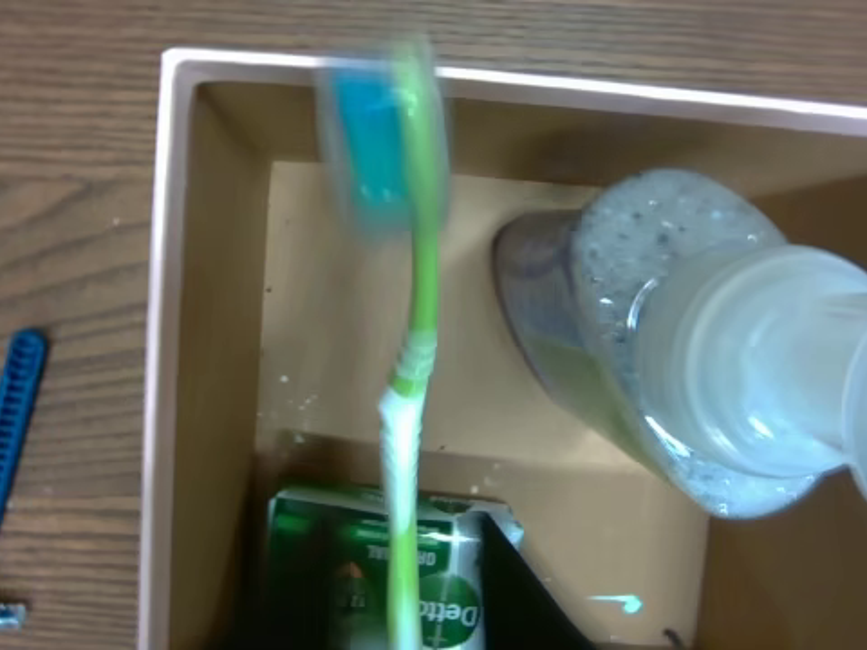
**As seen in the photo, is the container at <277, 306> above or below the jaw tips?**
above

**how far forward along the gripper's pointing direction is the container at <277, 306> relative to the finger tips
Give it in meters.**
0.133 meters

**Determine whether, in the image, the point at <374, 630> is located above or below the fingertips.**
below

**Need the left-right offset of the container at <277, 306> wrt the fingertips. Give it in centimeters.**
5.0 centimeters to the left

